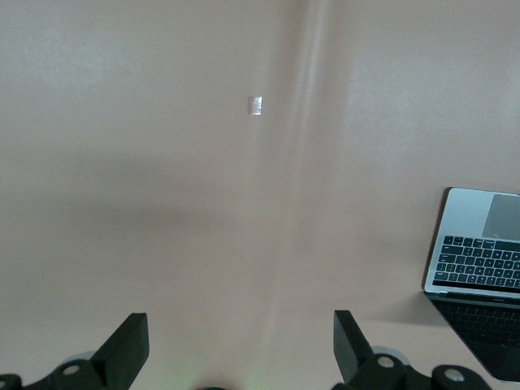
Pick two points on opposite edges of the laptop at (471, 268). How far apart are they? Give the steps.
Physical size ≈ 26.9 cm
Endpoints: (471, 189), (471, 351)
Apparent size = 351 - 189 = 162 px
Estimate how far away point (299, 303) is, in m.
0.618
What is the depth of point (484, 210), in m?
0.569
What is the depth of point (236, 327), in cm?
63.0
